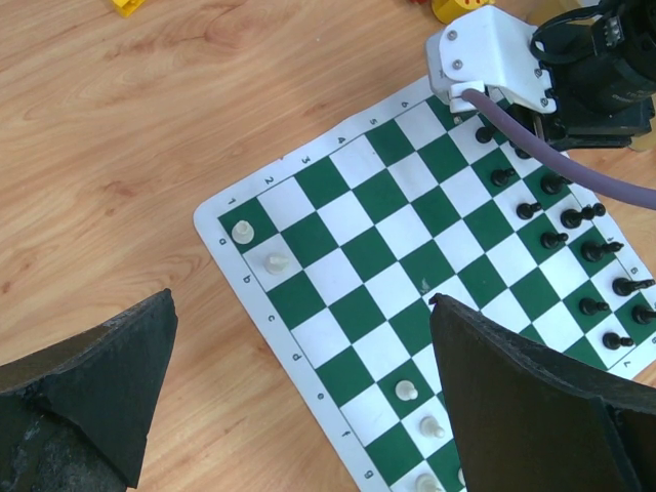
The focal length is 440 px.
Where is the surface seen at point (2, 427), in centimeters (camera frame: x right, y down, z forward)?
(-4.7, 2.6, 6.1)

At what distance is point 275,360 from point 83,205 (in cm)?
20.0

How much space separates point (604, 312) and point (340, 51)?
0.34 m

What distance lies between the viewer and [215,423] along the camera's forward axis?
1.116ft

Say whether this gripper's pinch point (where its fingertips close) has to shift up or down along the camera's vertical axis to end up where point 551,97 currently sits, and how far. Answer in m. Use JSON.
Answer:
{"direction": "up", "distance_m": 0.113}

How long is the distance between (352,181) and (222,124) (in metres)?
0.12

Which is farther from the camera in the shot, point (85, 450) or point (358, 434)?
point (358, 434)

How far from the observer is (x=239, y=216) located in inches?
14.59

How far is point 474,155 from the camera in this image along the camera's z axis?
0.42 m

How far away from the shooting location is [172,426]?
334mm

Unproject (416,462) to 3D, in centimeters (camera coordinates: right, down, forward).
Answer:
(7.2, 17.7, 36.2)

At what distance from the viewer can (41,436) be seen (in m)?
0.07

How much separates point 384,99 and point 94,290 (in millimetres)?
300

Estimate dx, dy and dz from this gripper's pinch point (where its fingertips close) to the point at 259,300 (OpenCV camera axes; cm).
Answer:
(-4.8, 2.6, 21.2)

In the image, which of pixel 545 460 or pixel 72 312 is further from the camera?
pixel 72 312

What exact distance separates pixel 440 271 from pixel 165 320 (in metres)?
0.30

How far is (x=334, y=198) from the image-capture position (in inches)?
15.27

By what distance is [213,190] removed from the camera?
0.37 meters

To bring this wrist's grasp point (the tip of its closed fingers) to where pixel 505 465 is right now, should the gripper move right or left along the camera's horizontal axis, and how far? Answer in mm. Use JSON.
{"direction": "right", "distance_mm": 46}

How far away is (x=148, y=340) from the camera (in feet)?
0.39

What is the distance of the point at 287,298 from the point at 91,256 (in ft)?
0.53

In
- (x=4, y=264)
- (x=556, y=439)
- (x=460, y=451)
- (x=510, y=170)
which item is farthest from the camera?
(x=510, y=170)

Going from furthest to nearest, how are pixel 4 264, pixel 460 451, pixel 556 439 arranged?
pixel 4 264 → pixel 460 451 → pixel 556 439

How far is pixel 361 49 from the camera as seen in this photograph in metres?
0.42

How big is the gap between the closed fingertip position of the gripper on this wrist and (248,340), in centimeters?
22.1

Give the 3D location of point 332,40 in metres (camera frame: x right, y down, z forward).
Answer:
(0.004, -0.192, 0.415)

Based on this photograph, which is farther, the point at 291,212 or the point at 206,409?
the point at 291,212
